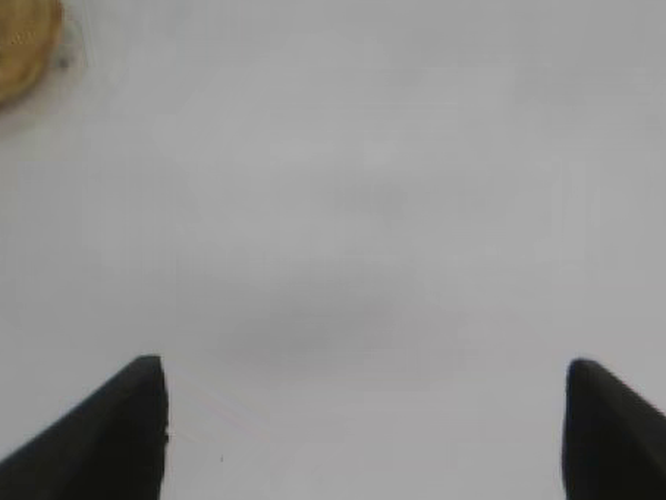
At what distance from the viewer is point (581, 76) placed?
42.4 cm

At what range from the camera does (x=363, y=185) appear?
15.58 inches

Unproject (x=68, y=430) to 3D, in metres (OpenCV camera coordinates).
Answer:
(-0.033, 0.022, 0.097)

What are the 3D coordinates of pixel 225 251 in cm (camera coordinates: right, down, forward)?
(-5.4, 0.1, 38.0)

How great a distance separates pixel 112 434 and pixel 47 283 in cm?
29.7

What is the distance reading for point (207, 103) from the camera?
42.6 cm

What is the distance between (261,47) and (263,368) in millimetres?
199

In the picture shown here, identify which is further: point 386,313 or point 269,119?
point 269,119

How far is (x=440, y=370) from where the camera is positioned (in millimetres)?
345

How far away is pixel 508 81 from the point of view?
0.425 metres

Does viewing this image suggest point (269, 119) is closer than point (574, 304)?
No

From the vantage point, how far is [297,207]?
0.391m

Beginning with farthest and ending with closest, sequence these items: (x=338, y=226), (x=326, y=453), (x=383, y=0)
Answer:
(x=383, y=0)
(x=338, y=226)
(x=326, y=453)

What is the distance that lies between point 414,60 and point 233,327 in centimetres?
19.0

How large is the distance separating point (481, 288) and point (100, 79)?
247 millimetres

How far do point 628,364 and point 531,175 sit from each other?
0.360 feet

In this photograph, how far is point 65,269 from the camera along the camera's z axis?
0.379 meters

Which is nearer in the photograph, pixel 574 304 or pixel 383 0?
pixel 574 304

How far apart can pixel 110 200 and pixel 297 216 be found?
98 mm

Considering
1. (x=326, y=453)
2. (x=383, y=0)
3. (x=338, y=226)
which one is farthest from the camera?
(x=383, y=0)

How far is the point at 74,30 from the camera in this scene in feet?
1.496

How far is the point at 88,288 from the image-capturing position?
37.3cm

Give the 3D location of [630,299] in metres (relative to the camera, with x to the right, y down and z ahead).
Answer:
(0.142, 0.024, 0.357)
